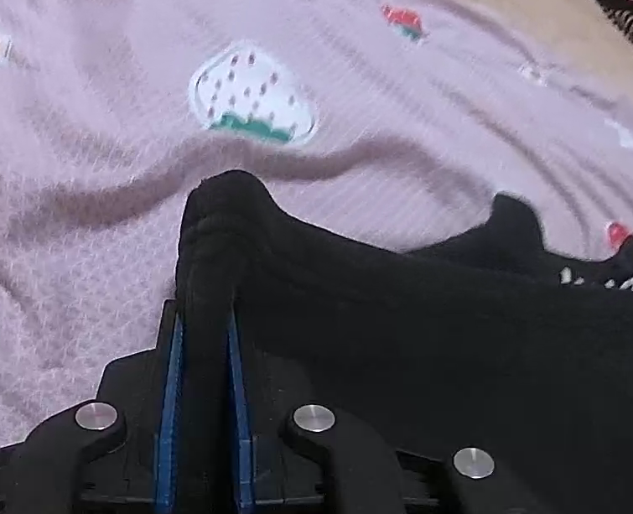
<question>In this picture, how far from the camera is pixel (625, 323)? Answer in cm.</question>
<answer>25.8 cm</answer>
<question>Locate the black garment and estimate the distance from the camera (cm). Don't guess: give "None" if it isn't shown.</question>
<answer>(496, 373), 20.1 cm</answer>
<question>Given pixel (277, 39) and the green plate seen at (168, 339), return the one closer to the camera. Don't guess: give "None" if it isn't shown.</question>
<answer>None</answer>
